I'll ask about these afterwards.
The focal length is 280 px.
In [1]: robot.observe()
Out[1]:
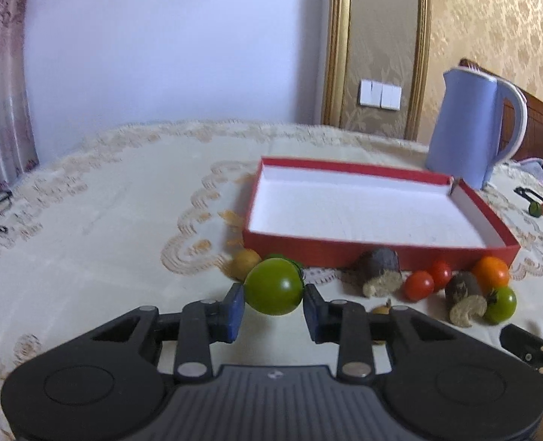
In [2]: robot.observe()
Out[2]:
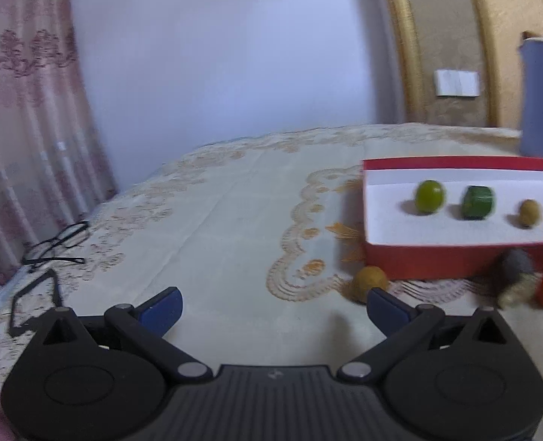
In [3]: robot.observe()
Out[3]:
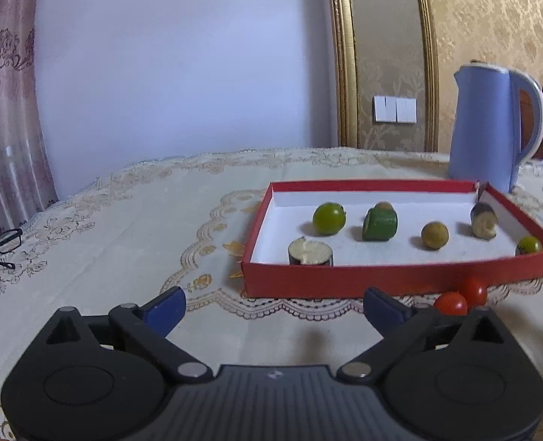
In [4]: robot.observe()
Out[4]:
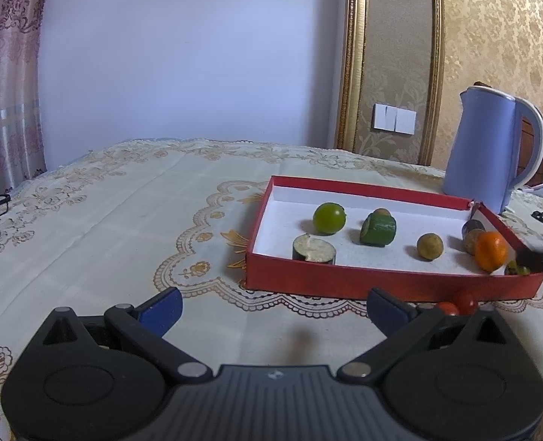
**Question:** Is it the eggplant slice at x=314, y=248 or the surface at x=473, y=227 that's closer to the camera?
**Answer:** The eggplant slice at x=314, y=248.

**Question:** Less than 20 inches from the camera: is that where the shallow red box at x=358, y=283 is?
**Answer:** Yes.

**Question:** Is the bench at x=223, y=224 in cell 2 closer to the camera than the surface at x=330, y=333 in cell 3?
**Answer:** No.

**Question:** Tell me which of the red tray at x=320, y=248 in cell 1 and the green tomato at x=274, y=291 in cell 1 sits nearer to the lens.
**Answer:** The green tomato.

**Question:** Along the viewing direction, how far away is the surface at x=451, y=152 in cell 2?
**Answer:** Approx. 16.1 inches.

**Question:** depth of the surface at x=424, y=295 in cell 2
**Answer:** Approx. 6.9 inches.

